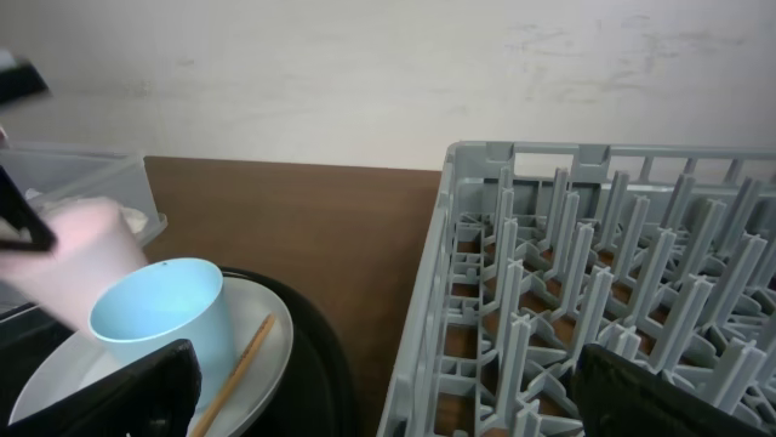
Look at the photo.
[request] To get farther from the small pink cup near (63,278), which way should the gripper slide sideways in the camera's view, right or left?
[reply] right
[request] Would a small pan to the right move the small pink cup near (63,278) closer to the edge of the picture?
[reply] yes
